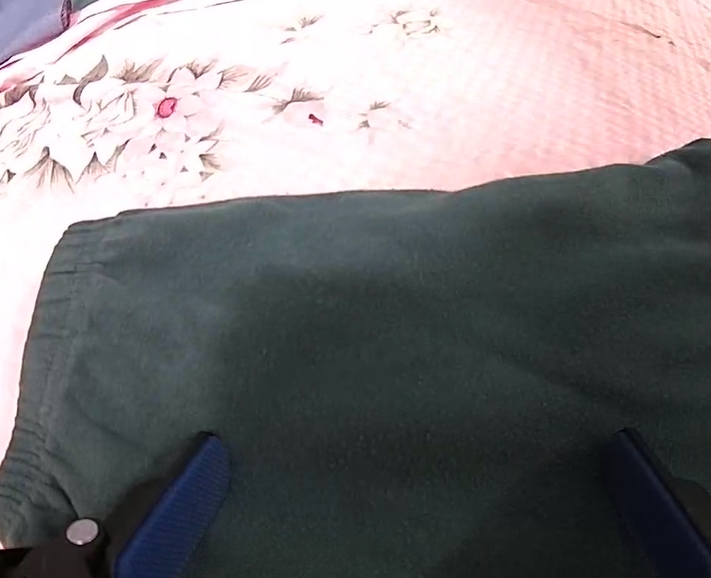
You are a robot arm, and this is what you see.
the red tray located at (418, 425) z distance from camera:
Not found
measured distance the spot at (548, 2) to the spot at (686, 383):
11.1in
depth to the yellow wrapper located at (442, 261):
Not in this picture
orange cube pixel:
No orange cube visible
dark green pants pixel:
(451, 414)
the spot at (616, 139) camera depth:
6.6in
